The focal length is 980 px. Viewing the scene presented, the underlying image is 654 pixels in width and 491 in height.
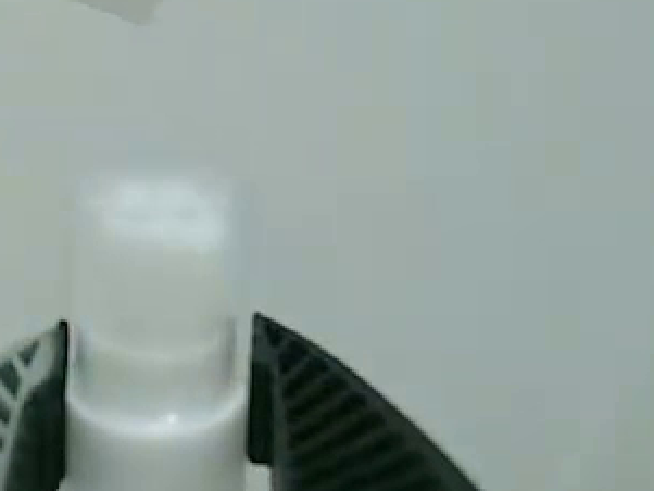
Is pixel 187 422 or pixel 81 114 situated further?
pixel 81 114

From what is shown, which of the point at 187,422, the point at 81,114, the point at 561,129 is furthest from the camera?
the point at 561,129

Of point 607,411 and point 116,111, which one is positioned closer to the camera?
point 116,111

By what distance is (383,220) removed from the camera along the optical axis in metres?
0.66

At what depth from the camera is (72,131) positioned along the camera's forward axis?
1.734 ft

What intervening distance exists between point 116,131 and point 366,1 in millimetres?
167

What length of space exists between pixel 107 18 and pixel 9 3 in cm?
5.3

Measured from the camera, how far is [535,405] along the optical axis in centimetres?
82.1

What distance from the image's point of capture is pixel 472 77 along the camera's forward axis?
0.64 meters

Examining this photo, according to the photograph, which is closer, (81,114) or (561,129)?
(81,114)

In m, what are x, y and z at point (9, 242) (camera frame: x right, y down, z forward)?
(-0.180, -0.001, 0.541)

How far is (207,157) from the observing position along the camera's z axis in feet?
1.89

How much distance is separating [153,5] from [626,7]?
326 mm

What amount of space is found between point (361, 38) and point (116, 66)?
0.15 m

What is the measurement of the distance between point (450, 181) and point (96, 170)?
0.25m

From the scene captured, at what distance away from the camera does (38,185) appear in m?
0.53

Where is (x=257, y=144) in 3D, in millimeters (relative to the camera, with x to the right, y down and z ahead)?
(-42, -61, 590)

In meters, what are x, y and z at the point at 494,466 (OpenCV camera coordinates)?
(0.132, 0.176, 0.830)

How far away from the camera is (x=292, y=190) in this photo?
0.62 m

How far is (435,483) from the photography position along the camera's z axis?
99 millimetres

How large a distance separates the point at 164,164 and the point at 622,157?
0.35 metres

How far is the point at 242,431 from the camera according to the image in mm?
127

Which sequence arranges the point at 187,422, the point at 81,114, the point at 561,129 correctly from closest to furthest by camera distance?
the point at 187,422, the point at 81,114, the point at 561,129
